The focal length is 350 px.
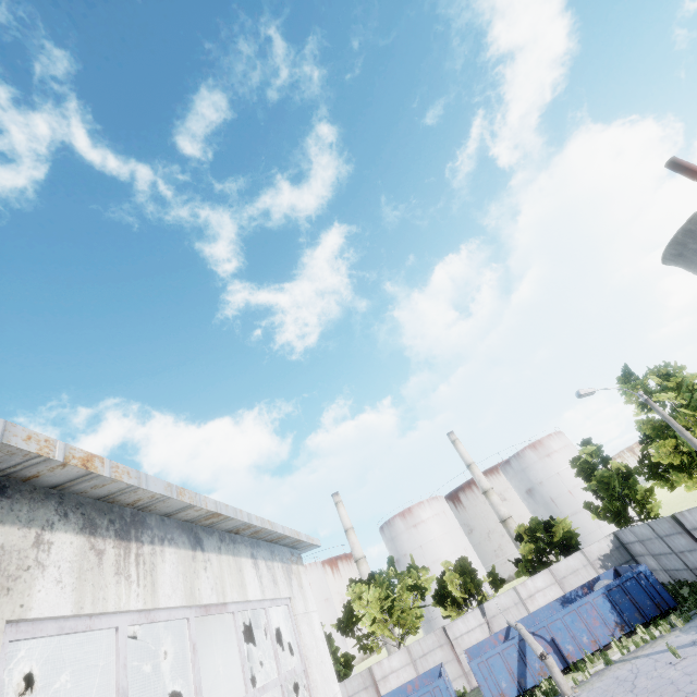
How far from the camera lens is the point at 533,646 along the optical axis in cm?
1808

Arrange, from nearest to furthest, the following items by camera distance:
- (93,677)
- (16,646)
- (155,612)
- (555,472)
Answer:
(155,612), (16,646), (93,677), (555,472)

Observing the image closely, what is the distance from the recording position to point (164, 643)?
793 centimetres

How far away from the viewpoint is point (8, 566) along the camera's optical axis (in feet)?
8.18

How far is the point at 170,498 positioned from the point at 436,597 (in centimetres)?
3125

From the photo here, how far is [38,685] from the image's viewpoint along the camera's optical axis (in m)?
7.99

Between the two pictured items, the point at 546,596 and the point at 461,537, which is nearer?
the point at 546,596

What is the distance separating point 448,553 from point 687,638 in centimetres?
4231

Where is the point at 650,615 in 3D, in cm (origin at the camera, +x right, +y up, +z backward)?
(1656, -1465, -1909)

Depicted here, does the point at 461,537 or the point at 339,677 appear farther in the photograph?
the point at 461,537

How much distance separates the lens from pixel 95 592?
3027 mm

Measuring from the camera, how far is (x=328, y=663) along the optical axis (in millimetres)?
7055

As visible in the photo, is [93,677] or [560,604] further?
[560,604]

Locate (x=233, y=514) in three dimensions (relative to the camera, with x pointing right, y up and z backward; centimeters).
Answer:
(-172, -249, -522)

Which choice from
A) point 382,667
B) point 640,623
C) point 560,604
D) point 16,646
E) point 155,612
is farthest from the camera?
point 382,667

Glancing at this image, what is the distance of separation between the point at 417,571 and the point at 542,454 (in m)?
36.8

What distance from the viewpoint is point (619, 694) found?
46.9ft

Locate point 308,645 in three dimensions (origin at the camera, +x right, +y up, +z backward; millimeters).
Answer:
(-752, -5612, -6590)

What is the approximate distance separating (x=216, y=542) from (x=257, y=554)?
142cm

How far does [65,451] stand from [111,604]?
1.48 meters

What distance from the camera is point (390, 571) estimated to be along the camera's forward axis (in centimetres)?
3384

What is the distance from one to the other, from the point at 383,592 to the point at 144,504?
33.3 metres

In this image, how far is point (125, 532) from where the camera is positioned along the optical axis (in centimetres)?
366
